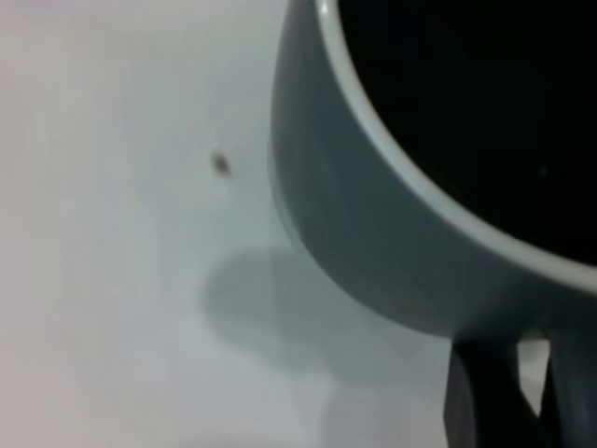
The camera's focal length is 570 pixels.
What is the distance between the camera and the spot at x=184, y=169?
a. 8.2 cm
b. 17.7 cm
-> b.
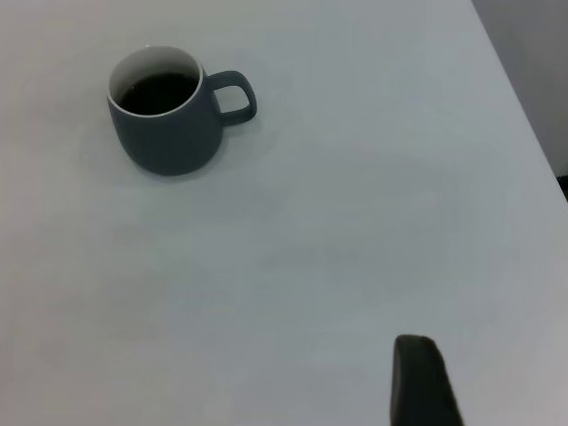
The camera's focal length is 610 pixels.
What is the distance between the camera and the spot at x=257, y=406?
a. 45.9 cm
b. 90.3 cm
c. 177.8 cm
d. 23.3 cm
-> a.
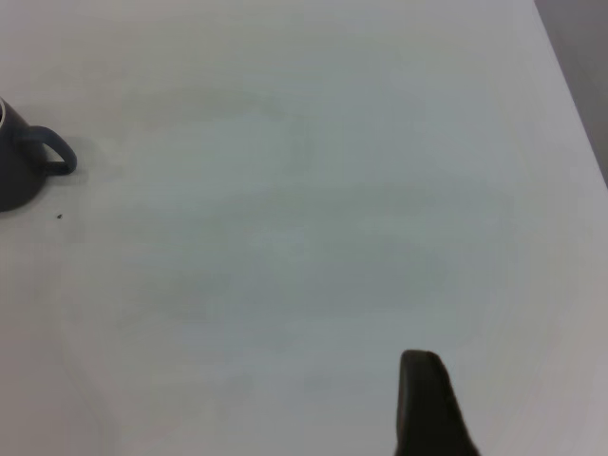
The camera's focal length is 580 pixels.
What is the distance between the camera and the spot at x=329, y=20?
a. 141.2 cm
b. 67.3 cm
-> b.
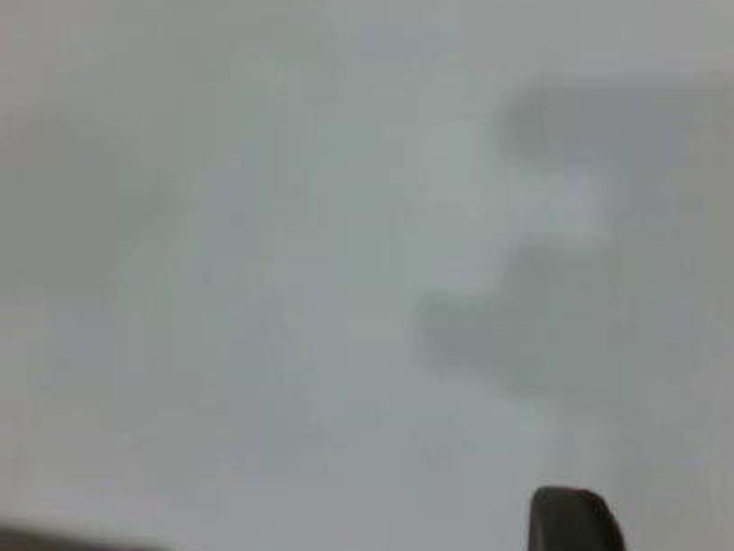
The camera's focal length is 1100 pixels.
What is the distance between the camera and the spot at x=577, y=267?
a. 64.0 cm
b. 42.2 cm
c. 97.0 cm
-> b.
